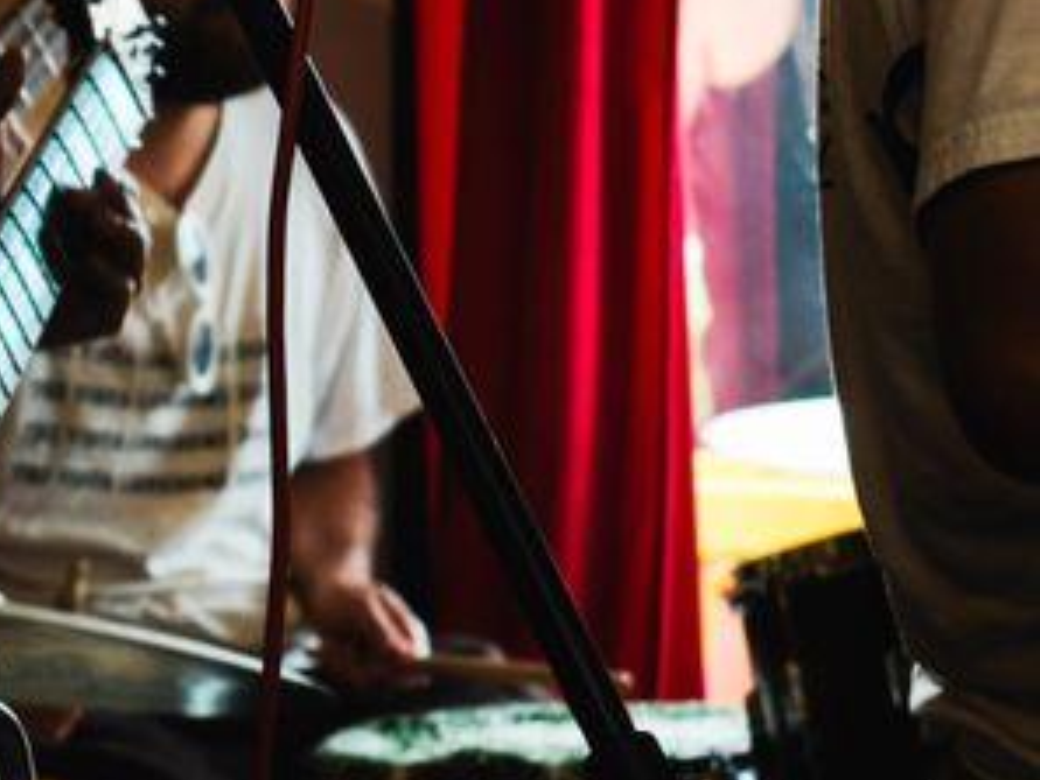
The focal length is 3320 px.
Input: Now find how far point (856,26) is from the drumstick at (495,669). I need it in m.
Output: 0.994 metres
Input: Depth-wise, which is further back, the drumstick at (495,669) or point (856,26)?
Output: The drumstick at (495,669)
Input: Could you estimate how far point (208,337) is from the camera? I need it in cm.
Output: 270.2 centimetres
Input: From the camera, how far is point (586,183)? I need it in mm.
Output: 2995 millimetres
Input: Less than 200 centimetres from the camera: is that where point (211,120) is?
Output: Nope
